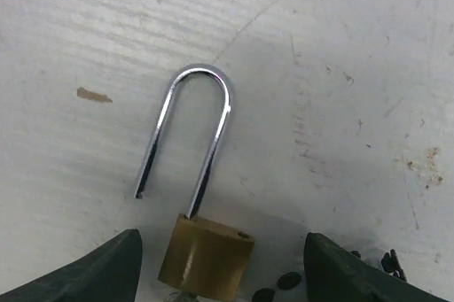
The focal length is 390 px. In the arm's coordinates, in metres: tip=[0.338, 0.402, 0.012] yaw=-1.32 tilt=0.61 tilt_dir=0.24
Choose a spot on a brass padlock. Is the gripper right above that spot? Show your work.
Brass padlock: pixel (208, 253)
Going straight down, the gripper lands at: (222, 238)
Error right in the image ~ -0.005 m
Error up in the image ~ -0.002 m
Image right, in the arm's axes = (cos(yaw), sin(yaw)) = (cos(-1.32), sin(-1.32)) = (0.248, -0.969)
Image up, in the arm's axes = (-sin(yaw), cos(yaw)) = (0.969, 0.248)
Move = error right * image right + error up * image up = -0.005 * (0.248, -0.969) + (-0.002) * (0.969, 0.248) = (-0.003, 0.004) m
Goal = tip + move = (0.338, 0.402) + (-0.003, 0.004) = (0.335, 0.406) m
Length of the move = sqrt((-0.003)**2 + 0.004**2) = 0.005 m
Lined up (within 0.02 m)? 0.005 < 0.02, so yes
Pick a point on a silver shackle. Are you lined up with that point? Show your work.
Silver shackle: pixel (198, 68)
Going straight down, the gripper lands at: (222, 238)
Error right in the image ~ -0.008 m
Error up in the image ~ 0.063 m
Image right, in the arm's axes = (cos(yaw), sin(yaw)) = (cos(-1.32), sin(-1.32)) = (0.248, -0.969)
Image up, in the arm's axes = (-sin(yaw), cos(yaw)) = (0.969, 0.248)
Move = error right * image right + error up * image up = -0.008 * (0.248, -0.969) + 0.063 * (0.969, 0.248) = (0.059, 0.023) m
Goal = tip + move = (0.338, 0.402) + (0.059, 0.023) = (0.397, 0.425) m
Length of the move = sqrt(0.059**2 + 0.023**2) = 0.063 m
Lined up (within 0.02 m)? 0.063 >= 0.02, so no
